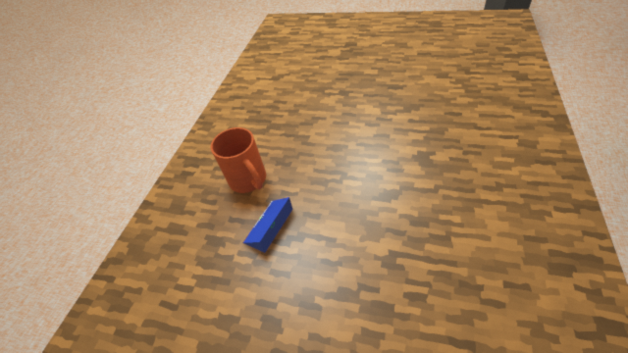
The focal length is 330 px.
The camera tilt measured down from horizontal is 49°.
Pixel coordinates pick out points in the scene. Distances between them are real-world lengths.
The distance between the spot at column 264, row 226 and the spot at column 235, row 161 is 0.119 metres.
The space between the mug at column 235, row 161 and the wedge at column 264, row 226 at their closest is 0.030 metres.
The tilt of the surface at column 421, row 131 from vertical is 90°.
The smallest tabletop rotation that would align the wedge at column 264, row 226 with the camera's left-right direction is 63°.
